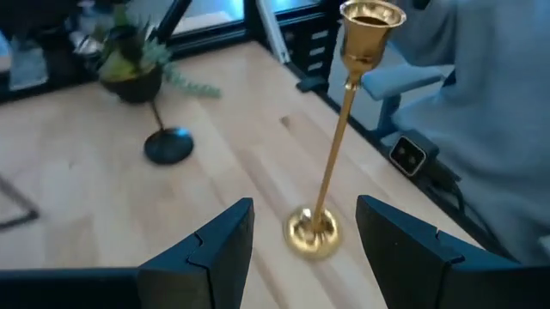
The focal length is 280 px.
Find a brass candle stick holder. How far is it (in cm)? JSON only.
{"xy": [316, 232], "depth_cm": 30.7}
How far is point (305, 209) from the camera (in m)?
0.34
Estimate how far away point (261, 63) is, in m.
0.56
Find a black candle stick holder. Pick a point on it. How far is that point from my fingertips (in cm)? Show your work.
Where the fingertips would meet: at (303, 206), depth ≈ 11.0 cm
Black candle stick holder: at (168, 143), depth ≈ 38.8 cm
Ahead = object depth - fingertip depth = 38.8 - 11.0 = 27.8 cm
Right of the fingertips ≈ -16.3 cm
Down from the fingertips ≈ -3.9 cm
Total distance = sqrt(ahead^2 + right^2 + down^2) = sqrt(27.8^2 + (-16.3)^2 + (-3.9)^2) = 32.5 cm
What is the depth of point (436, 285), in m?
0.06
